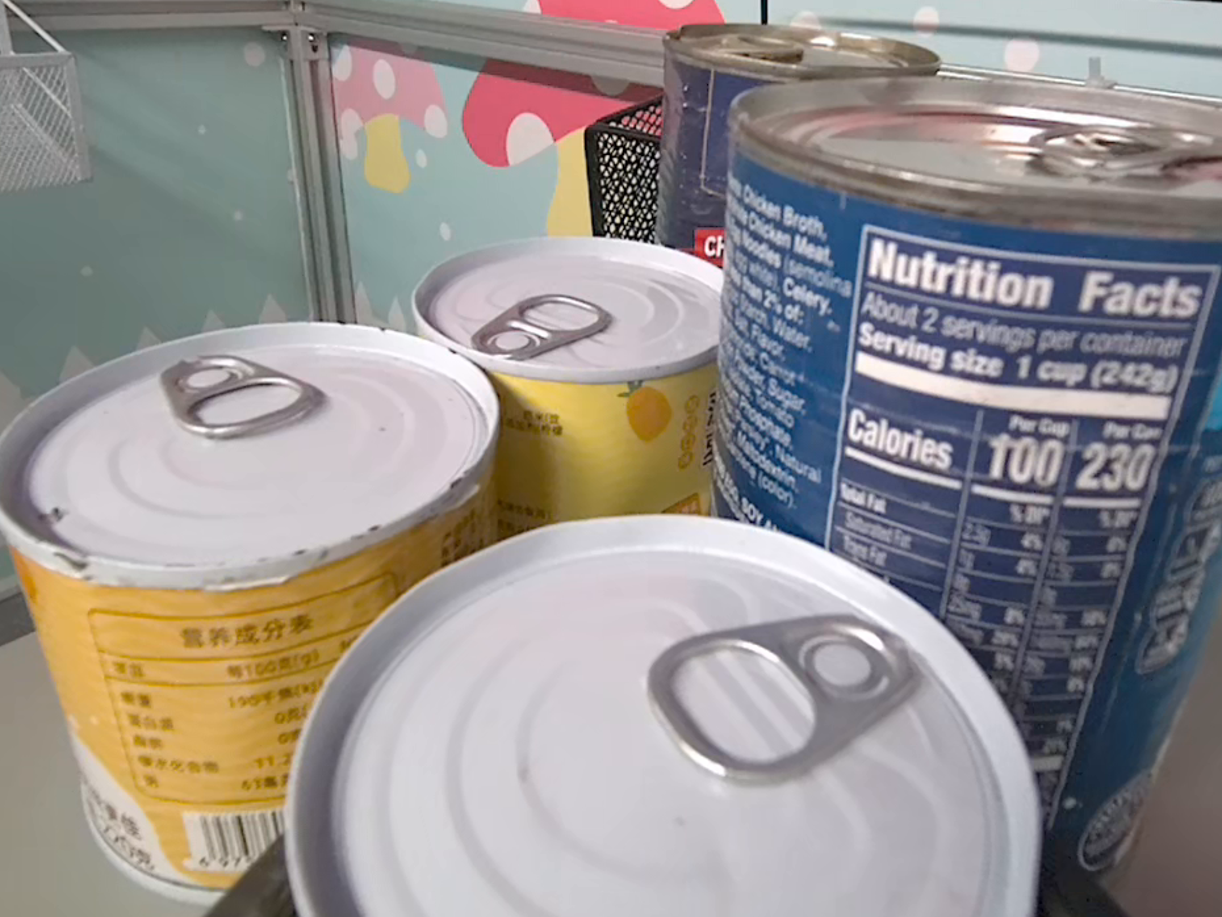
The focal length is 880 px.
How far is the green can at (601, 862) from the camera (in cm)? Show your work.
Physical size ≈ 6.7 cm
Edge pixels: (289, 862), (1036, 862)
Size in the image = 1036 − 289 = 747 px
Depth = focal length × physical size ÷ size in the image = 880 × 6.7 ÷ 747 = 7.9 cm
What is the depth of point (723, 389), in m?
0.14
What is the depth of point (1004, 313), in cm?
9.7
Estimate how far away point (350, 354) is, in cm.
17.1
